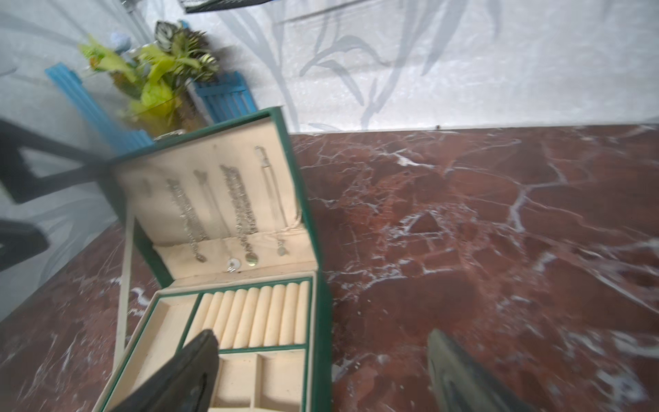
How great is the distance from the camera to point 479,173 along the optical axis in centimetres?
36.9

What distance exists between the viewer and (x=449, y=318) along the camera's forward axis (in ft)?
0.82

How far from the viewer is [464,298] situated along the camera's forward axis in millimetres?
260

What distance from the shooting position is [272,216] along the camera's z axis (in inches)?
10.09

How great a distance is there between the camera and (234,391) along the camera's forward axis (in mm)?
220

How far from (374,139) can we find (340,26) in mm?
219

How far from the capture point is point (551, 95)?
15.83 inches

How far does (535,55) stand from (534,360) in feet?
1.41

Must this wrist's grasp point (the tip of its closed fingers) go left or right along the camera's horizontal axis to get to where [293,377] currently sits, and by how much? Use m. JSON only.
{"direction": "left", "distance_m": 0.026}

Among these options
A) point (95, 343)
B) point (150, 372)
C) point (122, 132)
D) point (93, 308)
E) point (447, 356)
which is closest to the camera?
point (447, 356)

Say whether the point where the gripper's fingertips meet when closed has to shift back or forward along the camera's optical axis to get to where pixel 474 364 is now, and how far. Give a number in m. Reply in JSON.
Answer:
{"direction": "back", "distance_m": 0.022}

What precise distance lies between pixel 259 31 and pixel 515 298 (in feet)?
2.15

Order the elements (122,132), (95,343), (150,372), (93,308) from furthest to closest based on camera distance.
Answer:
(122,132) → (93,308) → (95,343) → (150,372)

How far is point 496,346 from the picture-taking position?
225 millimetres

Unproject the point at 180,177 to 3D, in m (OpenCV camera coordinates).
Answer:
(-0.160, -0.032, 0.262)

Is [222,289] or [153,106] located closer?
[222,289]

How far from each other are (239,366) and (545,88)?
1.979 feet

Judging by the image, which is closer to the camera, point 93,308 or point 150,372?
point 150,372

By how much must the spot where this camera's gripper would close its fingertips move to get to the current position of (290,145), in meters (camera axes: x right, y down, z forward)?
(-0.031, -0.106, 0.127)

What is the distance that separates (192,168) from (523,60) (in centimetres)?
53.5

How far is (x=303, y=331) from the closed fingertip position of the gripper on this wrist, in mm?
148

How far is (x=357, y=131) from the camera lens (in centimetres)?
60.1

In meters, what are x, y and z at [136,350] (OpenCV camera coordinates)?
(-0.217, 0.155, 0.270)

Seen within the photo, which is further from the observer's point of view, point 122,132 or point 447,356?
point 122,132

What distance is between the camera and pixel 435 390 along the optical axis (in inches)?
3.58

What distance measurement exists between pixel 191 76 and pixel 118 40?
0.429 feet

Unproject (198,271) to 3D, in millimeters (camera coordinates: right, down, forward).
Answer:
(-166, 80, 311)
